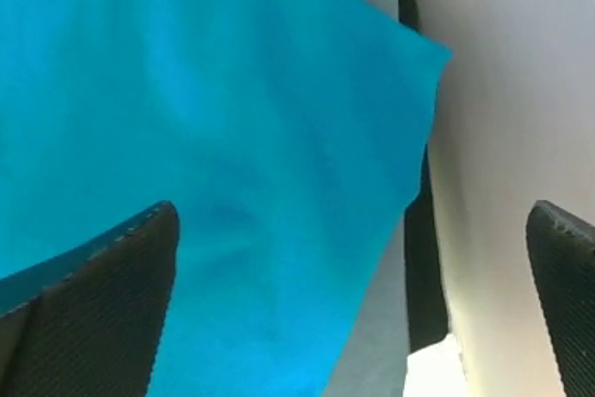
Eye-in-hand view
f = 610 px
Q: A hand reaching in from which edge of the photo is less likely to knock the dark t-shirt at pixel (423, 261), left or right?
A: left
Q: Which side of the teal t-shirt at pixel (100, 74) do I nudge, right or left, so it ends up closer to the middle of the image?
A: left
